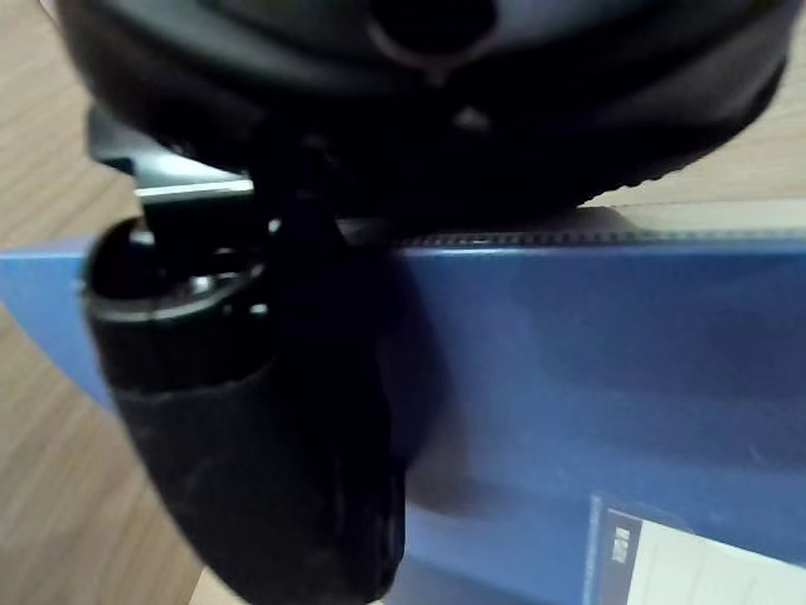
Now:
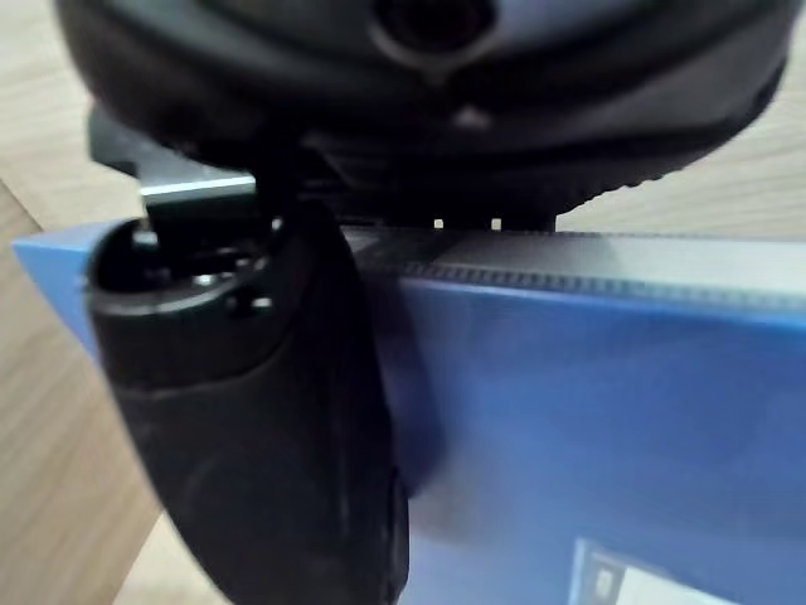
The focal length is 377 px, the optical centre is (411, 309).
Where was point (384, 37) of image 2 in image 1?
on the gripper
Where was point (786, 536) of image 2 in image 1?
out of view
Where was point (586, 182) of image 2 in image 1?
on the gripper
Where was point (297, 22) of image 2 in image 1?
on the gripper
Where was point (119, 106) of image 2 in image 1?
on the gripper
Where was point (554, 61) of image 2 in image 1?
on the gripper
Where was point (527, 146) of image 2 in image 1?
on the gripper
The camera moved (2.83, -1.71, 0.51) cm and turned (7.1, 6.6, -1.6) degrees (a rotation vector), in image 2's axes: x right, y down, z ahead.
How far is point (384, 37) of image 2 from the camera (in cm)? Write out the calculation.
Same point in image 1: it moves with the camera, so can't triangulate
Estimated depth ≈ 3.6 cm
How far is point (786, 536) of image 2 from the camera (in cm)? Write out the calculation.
Same point in image 1: out of view, so can't triangulate
Estimated depth ≈ 6.4 cm
